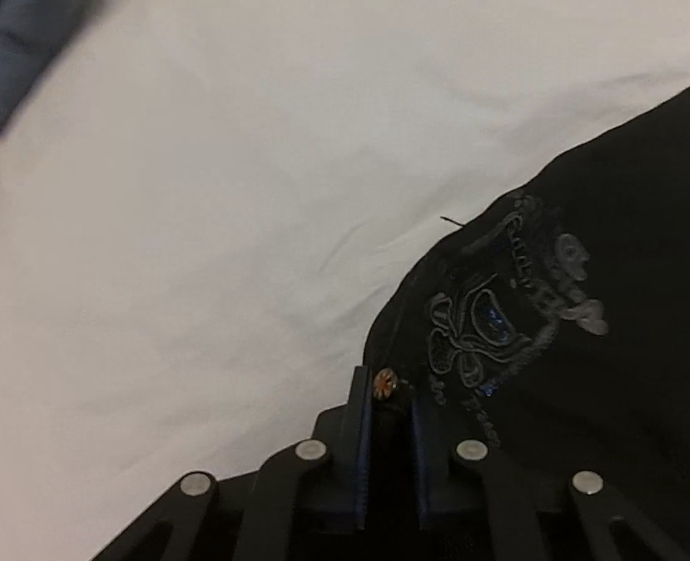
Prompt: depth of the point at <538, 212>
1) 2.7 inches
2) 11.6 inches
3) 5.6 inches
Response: 3

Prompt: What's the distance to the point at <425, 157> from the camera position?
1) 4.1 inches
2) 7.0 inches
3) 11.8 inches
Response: 2

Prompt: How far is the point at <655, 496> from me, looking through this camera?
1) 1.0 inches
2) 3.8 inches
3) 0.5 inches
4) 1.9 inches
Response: 2

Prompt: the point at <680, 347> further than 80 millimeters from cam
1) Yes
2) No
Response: 1

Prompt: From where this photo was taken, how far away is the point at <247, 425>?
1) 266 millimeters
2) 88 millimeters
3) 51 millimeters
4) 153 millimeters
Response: 4

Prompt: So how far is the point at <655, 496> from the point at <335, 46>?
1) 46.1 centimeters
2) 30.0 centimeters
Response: 2

